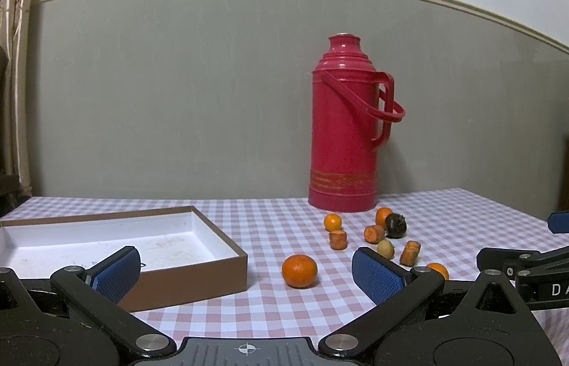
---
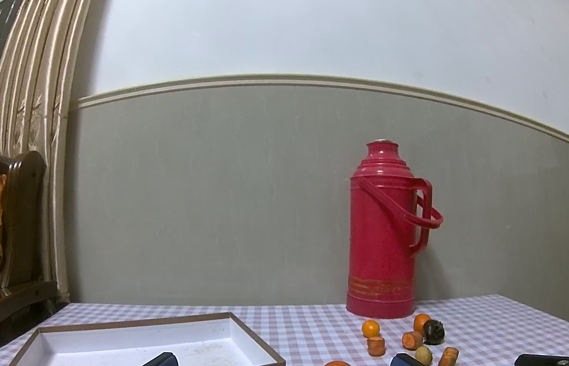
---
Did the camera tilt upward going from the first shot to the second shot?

yes

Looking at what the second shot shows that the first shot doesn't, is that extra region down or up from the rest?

up

